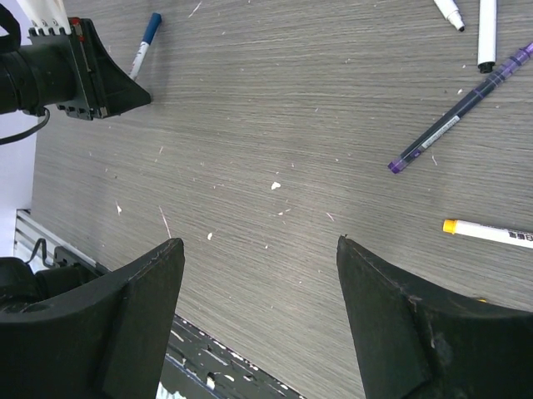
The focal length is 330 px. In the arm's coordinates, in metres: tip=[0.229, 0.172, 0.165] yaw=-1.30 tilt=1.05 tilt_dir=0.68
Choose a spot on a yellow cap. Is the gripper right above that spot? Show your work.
Yellow cap: pixel (450, 224)
Going straight down, the gripper lands at: (364, 230)
Gap right in the picture: about 0.065 m
Gap up in the picture: about 0.005 m
Picture right, in the arm's axes = (cos(yaw), sin(yaw)) = (cos(-1.30), sin(-1.30)) = (0.267, -0.964)
Picture up, in the arm's axes = (-sin(yaw), cos(yaw)) = (0.964, 0.267)
Move = gap right * picture right + gap up * picture up = 0.065 * (0.267, -0.964) + 0.005 * (0.964, 0.267) = (0.022, -0.061) m
Target = tip + move = (0.229, 0.172) + (0.022, -0.061) = (0.251, 0.111) m
Distance to move = sqrt(0.022^2 + (-0.061)^2) = 0.065 m
Lined up (within 0.02 m)? 0.065 >= 0.02, so no
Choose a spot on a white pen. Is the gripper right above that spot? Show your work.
White pen: pixel (489, 17)
Going straight down, the gripper lands at: (364, 230)
Gap right in the picture: about 0.091 m
Gap up in the picture: about 0.144 m
Picture right, in the arm's axes = (cos(yaw), sin(yaw)) = (cos(-1.30), sin(-1.30)) = (0.267, -0.964)
Picture up, in the arm's axes = (-sin(yaw), cos(yaw)) = (0.964, 0.267)
Move = gap right * picture right + gap up * picture up = 0.091 * (0.267, -0.964) + 0.144 * (0.964, 0.267) = (0.163, -0.049) m
Target = tip + move = (0.229, 0.172) + (0.163, -0.049) = (0.392, 0.123) m
Distance to move = sqrt(0.163^2 + (-0.049)^2) = 0.170 m
Lined up (within 0.02 m)? 0.170 >= 0.02, so no
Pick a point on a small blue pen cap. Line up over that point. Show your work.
Small blue pen cap: pixel (156, 18)
Going straight down, the gripper lands at: (364, 230)
Gap right in the picture: about -0.256 m
Gap up in the picture: about 0.266 m
Picture right, in the arm's axes = (cos(yaw), sin(yaw)) = (cos(-1.30), sin(-1.30)) = (0.267, -0.964)
Picture up, in the arm's axes = (-sin(yaw), cos(yaw)) = (0.964, 0.267)
Move = gap right * picture right + gap up * picture up = -0.256 * (0.267, -0.964) + 0.266 * (0.964, 0.267) = (0.188, 0.318) m
Target = tip + move = (0.229, 0.172) + (0.188, 0.318) = (0.417, 0.490) m
Distance to move = sqrt(0.188^2 + 0.318^2) = 0.369 m
Lined up to begin with (within 0.02 m)? 0.369 >= 0.02, so no
